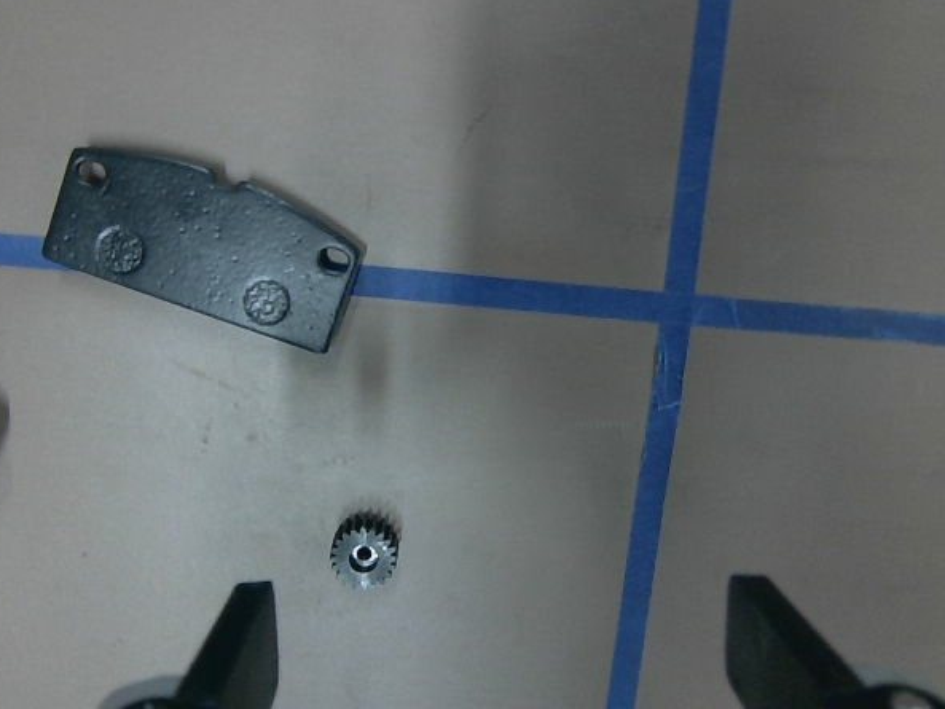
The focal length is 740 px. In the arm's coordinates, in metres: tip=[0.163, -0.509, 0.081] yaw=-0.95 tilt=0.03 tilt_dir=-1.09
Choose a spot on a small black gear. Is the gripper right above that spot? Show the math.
Small black gear: at (365, 542)
Spot straight below the gripper: (470, 473)
Error right in the image ≈ -0.035 m
Error up in the image ≈ -0.021 m
Image right, in the arm's axes = (cos(yaw), sin(yaw)) = (cos(-0.95), sin(-0.95)) = (0.582, -0.813)
Image up, in the arm's axes = (-sin(yaw), cos(yaw)) = (0.813, 0.582)
Move = error right × image right + error up × image up = -0.035 × (0.582, -0.813) + (-0.021) × (0.813, 0.582) = (-0.037, 0.016) m
New position = tip + move = (0.163, -0.509) + (-0.037, 0.016) = (0.126, -0.493) m
Distance to move = √((-0.037)² + 0.016²) = 0.040 m
Lined up (within 0.02 m)? 0.040 ≥ 0.02, so no
